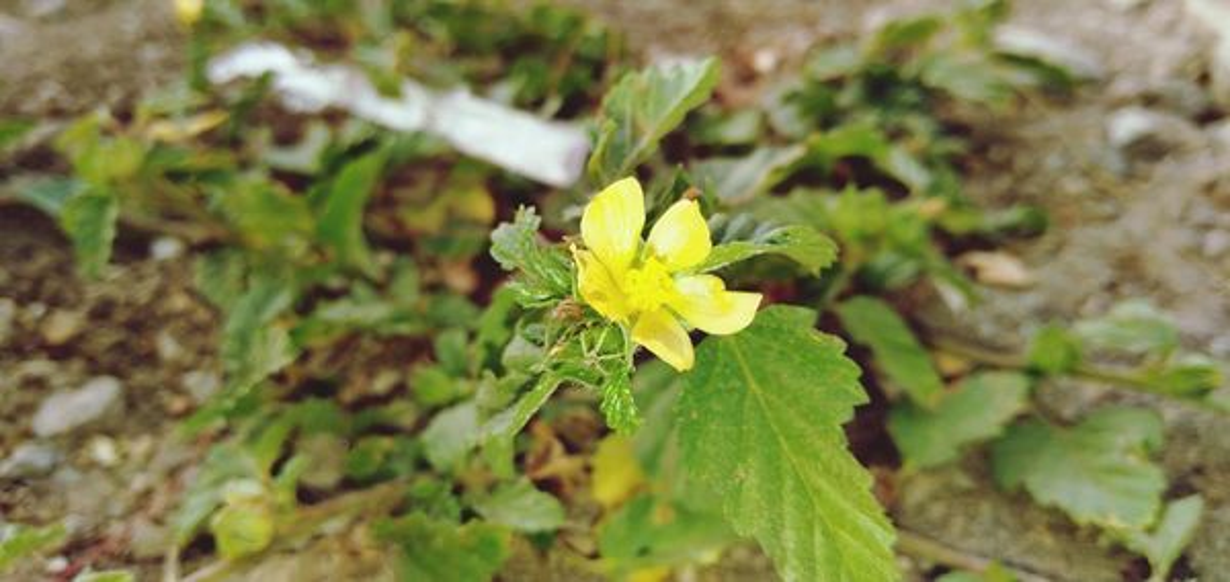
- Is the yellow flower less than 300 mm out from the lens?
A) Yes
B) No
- A
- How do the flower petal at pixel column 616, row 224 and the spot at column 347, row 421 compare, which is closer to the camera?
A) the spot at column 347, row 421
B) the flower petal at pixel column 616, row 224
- B
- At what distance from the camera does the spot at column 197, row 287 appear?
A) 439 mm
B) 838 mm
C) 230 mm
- C
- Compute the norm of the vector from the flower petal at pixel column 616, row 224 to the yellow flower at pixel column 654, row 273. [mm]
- 7 mm
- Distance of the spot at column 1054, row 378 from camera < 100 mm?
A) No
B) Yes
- A
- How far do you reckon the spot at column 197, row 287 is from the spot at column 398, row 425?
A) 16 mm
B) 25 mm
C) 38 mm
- C
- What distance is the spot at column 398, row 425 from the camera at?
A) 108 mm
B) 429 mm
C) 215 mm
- C
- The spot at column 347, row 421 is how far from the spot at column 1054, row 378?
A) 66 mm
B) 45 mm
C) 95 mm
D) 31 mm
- C
